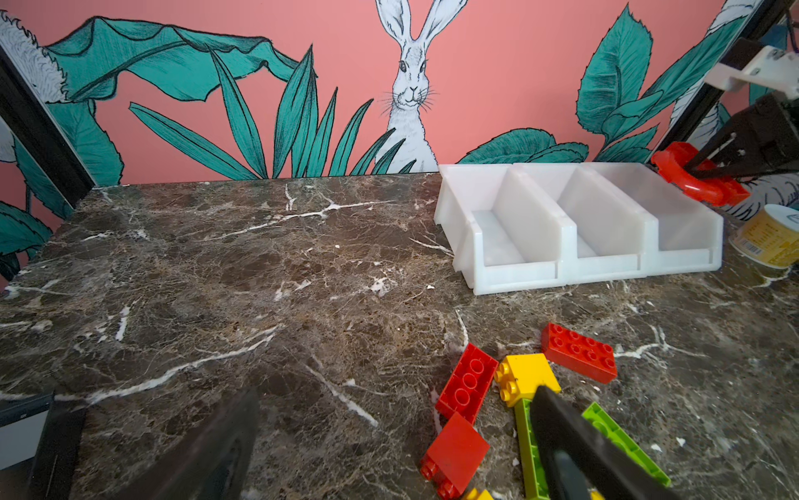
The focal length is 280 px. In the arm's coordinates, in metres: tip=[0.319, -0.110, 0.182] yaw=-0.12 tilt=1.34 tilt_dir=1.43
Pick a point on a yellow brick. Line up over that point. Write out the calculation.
Yellow brick: pixel (522, 372)
Spot straight below the gripper: below the picture
Gap right in the picture ≈ 0.132 m
Gap up in the picture ≈ 0.082 m
Picture right, in the arm's axes = (cos(yaw), sin(yaw)) = (cos(-0.12), sin(-0.12)) = (0.993, -0.120)
Picture up, in the arm's axes = (-sin(yaw), cos(yaw)) = (0.120, 0.993)
Move = gap right × picture right + gap up × picture up = 0.132 × (0.993, -0.120) + 0.082 × (0.120, 0.993) = (0.141, 0.066) m
New position = tip + move = (0.319, -0.110) + (0.141, 0.066) = (0.460, -0.044) m
Length of the move = √(0.141² + 0.066²) = 0.156 m
Already lined up (within 0.02 m)? 0.156 ≥ 0.02, so no
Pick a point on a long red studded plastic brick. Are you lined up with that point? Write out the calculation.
Long red studded plastic brick: pixel (570, 349)
Spot straight below the gripper: below the picture
Gap right in the picture ≈ 0.198 m
Gap up in the picture ≈ 0.113 m
Picture right, in the arm's axes = (cos(yaw), sin(yaw)) = (cos(-0.12), sin(-0.12)) = (0.993, -0.120)
Picture up, in the arm's axes = (-sin(yaw), cos(yaw)) = (0.120, 0.993)
Move = gap right × picture right + gap up × picture up = 0.198 × (0.993, -0.120) + 0.113 × (0.120, 0.993) = (0.210, 0.088) m
New position = tip + move = (0.319, -0.110) + (0.210, 0.088) = (0.529, -0.022) m
Length of the move = √(0.210² + 0.088²) = 0.228 m
Lined up (within 0.02 m)? 0.228 ≥ 0.02, so no
